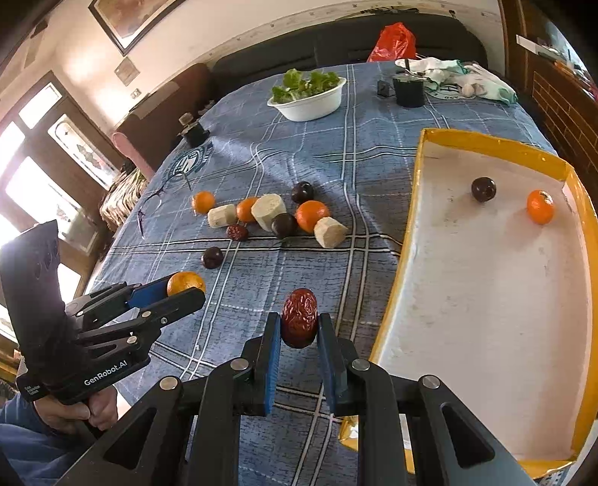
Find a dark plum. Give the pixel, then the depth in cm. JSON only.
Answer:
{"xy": [483, 189], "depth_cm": 17.7}

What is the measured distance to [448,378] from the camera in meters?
0.128

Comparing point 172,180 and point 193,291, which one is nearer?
point 193,291

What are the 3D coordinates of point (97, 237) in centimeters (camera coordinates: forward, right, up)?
(223.2, -268.4, 13.2)

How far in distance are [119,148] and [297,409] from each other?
1711mm

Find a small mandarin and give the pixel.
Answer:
(540, 206)

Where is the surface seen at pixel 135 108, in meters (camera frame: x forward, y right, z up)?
(1.035, -1.037, 0.894)

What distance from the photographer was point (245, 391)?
6.6 cm

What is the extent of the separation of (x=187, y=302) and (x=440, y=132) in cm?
30.9

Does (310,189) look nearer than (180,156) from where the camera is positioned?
Yes

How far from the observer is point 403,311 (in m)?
0.173

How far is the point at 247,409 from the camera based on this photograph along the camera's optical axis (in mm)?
61

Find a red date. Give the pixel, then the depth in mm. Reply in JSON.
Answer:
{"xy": [299, 318], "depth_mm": 111}

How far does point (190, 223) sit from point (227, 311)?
0.186 metres

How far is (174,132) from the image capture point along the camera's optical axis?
1.323 meters

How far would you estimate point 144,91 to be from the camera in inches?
66.56

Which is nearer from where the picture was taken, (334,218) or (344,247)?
(344,247)

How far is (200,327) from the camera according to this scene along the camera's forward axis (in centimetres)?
24.0

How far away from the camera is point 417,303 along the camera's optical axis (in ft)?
0.563

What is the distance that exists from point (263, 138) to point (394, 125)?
238mm
